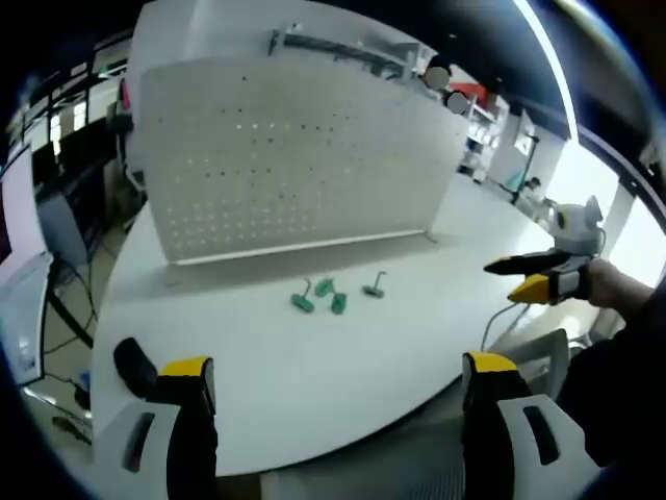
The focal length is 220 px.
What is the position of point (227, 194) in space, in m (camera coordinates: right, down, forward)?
(-0.183, -0.102, 0.331)

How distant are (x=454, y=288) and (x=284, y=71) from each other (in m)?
0.551

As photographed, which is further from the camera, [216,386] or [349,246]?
[349,246]

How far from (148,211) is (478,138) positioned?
4699 mm

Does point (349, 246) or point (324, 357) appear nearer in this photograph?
point (324, 357)

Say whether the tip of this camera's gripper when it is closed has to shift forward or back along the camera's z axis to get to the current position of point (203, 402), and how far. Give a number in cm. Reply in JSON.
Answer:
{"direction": "back", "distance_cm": 5.7}

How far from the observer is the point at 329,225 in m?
0.476

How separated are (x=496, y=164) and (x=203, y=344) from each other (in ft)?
17.691

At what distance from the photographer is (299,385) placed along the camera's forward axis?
0.257 m

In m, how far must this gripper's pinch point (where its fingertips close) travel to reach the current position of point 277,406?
0.191

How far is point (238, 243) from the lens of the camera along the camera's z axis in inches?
15.91

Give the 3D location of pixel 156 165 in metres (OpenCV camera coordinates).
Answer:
(-0.278, -0.138, 0.237)

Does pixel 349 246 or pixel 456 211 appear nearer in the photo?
pixel 349 246

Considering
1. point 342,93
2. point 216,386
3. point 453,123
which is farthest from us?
point 453,123

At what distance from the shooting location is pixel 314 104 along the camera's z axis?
294 millimetres

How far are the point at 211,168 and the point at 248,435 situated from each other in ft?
1.255

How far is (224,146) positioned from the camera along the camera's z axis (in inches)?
10.96

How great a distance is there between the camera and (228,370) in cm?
24.9

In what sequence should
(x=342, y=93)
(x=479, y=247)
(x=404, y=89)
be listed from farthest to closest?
(x=479, y=247)
(x=404, y=89)
(x=342, y=93)

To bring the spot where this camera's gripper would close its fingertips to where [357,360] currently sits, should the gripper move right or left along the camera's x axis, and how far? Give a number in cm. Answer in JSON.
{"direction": "right", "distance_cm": 3.4}

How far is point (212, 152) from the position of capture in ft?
0.903

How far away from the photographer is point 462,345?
344mm

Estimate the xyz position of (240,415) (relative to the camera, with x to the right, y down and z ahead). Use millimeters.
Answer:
(-120, 202, 206)

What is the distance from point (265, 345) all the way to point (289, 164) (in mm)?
292

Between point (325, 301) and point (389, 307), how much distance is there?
120mm

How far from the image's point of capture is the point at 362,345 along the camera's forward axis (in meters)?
0.325

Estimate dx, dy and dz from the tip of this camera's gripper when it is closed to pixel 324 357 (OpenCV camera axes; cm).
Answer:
(-1.5, 9.9, 17.3)
